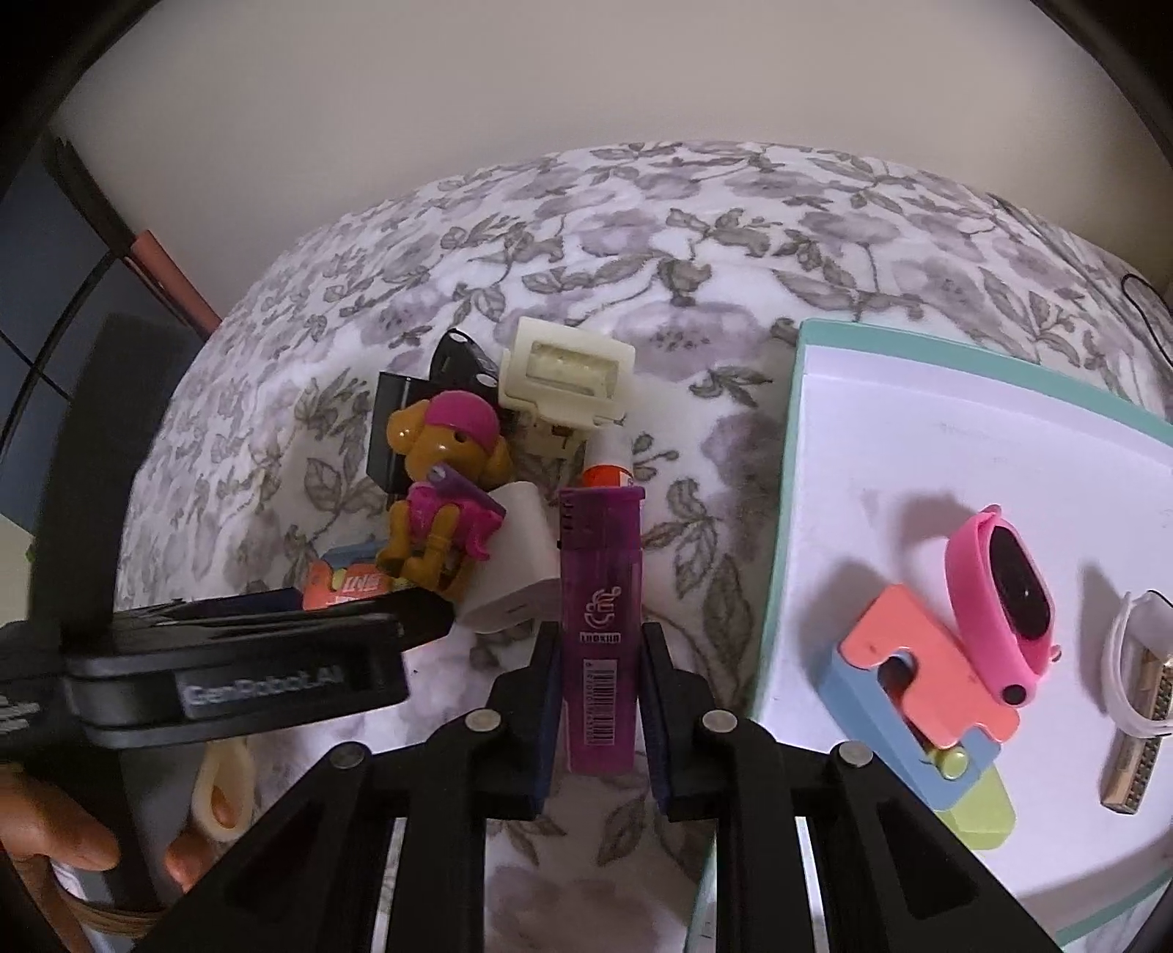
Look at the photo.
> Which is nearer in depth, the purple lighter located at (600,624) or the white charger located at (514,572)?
The purple lighter.
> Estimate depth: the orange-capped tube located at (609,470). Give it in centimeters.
15.9 centimeters.
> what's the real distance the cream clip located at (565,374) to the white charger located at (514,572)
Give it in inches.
3.2 inches.
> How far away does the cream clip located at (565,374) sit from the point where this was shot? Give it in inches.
6.8 inches.
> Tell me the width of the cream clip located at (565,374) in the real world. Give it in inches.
2.1 inches.
